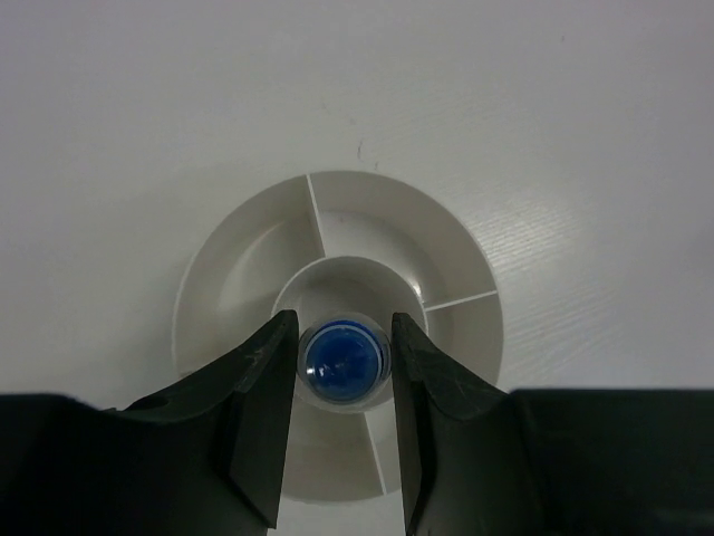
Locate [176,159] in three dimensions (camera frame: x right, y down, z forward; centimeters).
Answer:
(-12.0, -7.5, 28.4)

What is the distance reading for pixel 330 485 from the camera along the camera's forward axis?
0.191 metres

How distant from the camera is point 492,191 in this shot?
0.304 metres

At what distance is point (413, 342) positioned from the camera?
11.1 centimetres

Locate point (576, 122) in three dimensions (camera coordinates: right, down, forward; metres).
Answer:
(0.158, -0.111, 0.317)

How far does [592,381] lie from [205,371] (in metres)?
0.286

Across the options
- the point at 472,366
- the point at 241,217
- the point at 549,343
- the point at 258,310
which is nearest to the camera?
the point at 241,217

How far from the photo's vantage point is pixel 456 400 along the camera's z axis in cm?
7.4

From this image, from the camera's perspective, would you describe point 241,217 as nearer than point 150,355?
Yes

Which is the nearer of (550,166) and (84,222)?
(84,222)

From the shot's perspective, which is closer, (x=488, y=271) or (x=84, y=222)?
(x=488, y=271)

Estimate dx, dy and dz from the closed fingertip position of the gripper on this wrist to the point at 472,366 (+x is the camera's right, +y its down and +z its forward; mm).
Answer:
(61, 29, 65)

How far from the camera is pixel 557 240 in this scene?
1.001ft

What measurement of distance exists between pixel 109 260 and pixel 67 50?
143 mm

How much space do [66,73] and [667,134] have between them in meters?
0.426

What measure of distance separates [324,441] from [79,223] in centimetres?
20.3

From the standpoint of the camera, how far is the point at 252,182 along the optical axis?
0.943 feet

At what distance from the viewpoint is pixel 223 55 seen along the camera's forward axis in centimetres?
29.5

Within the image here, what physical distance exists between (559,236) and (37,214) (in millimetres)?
345

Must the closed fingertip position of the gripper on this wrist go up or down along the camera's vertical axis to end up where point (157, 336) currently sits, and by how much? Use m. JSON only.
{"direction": "down", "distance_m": 0.023}

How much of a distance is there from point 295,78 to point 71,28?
150 mm

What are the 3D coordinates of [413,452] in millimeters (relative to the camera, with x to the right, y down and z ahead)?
(10, 34, 84)

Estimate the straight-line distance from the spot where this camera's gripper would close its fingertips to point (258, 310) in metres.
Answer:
0.129

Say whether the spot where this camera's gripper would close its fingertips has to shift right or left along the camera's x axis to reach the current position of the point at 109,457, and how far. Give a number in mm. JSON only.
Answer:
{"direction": "left", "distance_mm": 19}

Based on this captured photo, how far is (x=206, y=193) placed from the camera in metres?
0.283

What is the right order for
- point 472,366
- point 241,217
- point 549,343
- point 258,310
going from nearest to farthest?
point 241,217 < point 472,366 < point 258,310 < point 549,343

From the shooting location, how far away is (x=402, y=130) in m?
0.302
